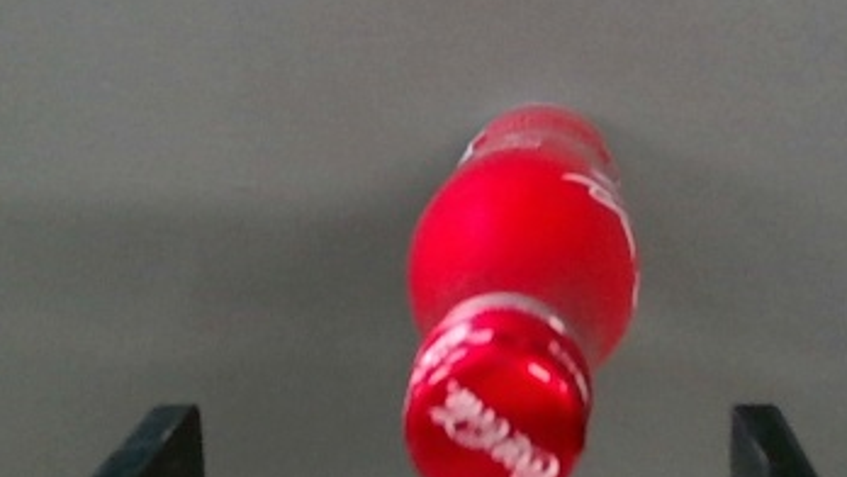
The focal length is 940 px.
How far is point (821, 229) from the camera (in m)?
0.313
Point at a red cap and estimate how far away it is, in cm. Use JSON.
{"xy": [500, 380], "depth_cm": 12.7}
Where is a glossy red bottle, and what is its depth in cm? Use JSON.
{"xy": [522, 278], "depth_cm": 15.0}
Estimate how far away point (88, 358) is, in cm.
33.0
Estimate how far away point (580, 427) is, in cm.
12.9
